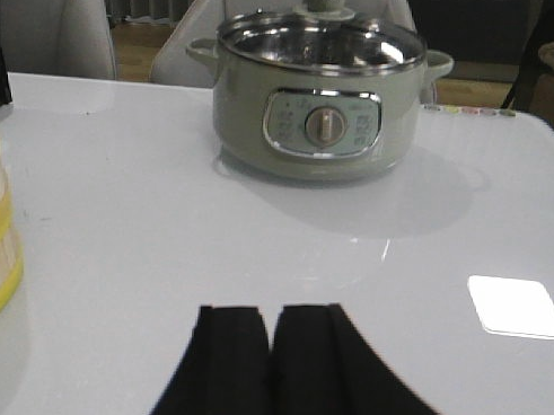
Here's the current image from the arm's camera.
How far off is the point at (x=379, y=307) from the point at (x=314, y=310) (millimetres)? 349 mm
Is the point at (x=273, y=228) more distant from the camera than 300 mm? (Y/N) Y
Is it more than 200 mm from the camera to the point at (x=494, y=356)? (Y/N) Y
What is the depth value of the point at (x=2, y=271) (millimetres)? 422 mm
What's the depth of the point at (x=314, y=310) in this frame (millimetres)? 115 mm
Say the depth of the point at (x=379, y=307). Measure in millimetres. 450 mm
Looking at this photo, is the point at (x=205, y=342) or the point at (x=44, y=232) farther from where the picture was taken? The point at (x=44, y=232)
